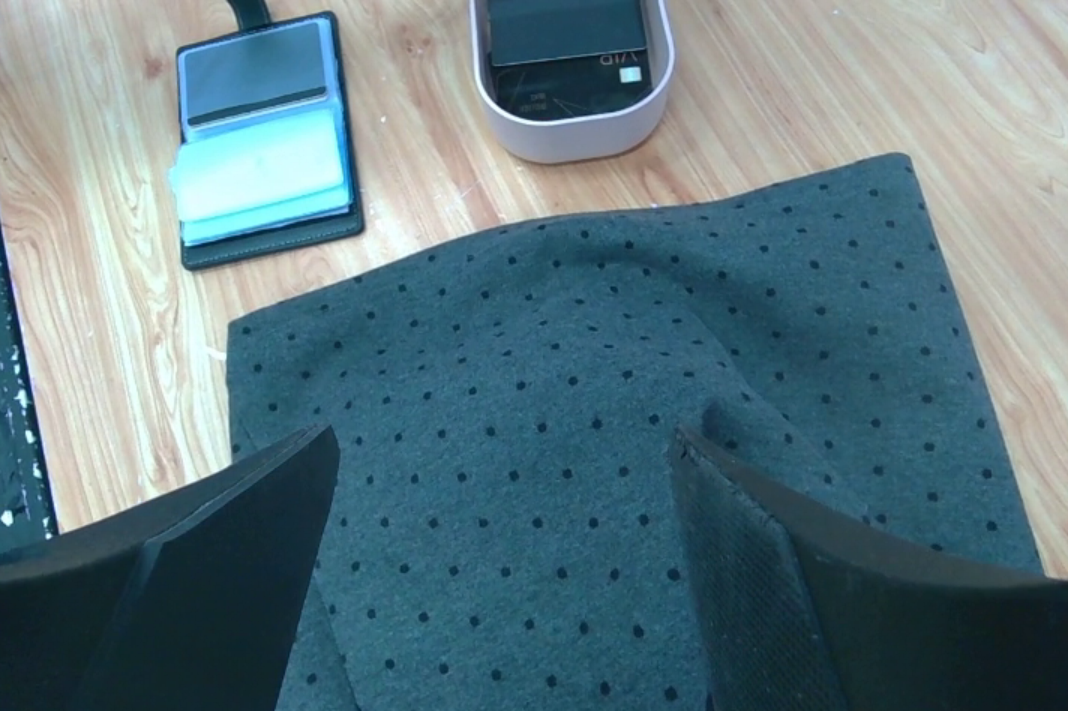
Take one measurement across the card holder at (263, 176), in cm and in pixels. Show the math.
Actual span ~ 9.9 cm
Edges: (178, 151), (350, 128)
Apparent span = sqrt((350 - 178)**2 + (151 - 128)**2) = 174 px
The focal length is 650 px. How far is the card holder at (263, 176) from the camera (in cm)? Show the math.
Distance from the camera = focal length * actual span / apparent span = 650 * 9.9 / 174 = 37.0 cm
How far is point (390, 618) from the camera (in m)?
0.26
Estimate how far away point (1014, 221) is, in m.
0.32
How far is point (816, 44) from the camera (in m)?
0.36
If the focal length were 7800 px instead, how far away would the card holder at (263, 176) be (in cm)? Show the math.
Distance from the camera = focal length * actual span / apparent span = 7800 * 9.9 / 174 = 443.8 cm
